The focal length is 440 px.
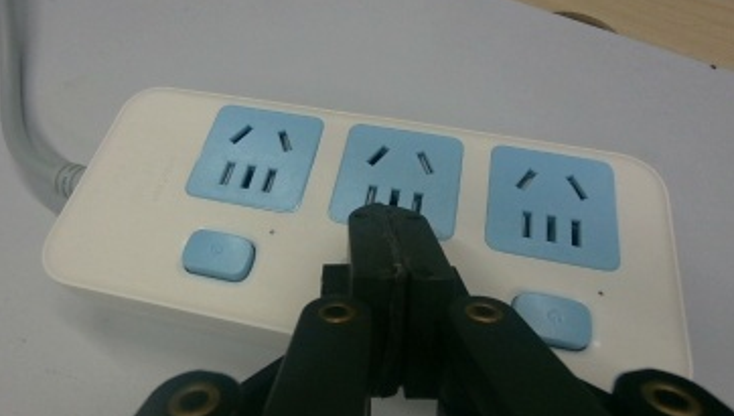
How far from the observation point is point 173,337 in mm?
131

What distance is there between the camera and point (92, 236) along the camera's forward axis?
116 millimetres

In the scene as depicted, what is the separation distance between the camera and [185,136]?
0.132 metres

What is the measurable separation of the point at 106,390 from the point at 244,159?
79 millimetres

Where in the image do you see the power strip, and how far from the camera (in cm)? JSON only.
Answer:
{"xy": [329, 244], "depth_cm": 11.6}

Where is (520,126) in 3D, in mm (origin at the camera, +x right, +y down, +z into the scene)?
(59, -31, 175)

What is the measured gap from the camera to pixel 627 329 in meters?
0.106

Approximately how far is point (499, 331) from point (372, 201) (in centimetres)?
6.2

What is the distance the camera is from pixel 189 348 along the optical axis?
5.11 inches

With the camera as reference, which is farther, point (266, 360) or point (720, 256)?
point (720, 256)

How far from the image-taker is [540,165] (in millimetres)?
128

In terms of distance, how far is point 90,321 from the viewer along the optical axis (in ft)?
0.437

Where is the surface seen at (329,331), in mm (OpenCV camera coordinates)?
(-6, 19, 65)

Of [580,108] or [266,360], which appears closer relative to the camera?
[266,360]

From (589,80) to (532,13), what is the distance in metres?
0.045

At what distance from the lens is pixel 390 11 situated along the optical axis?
0.209m

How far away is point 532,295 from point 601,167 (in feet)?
0.154

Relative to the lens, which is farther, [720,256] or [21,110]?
[21,110]
